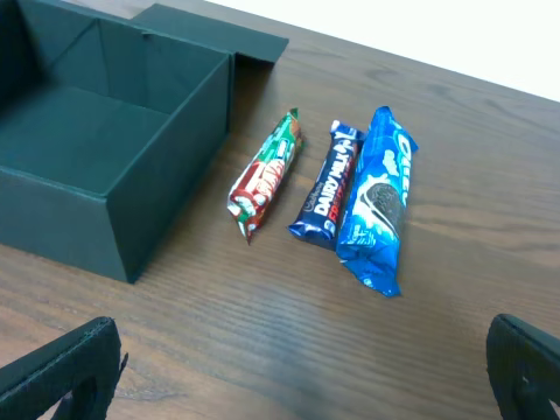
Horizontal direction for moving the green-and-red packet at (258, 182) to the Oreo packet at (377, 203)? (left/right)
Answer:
Right.
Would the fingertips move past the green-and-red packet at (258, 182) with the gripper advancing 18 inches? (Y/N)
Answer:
Y.
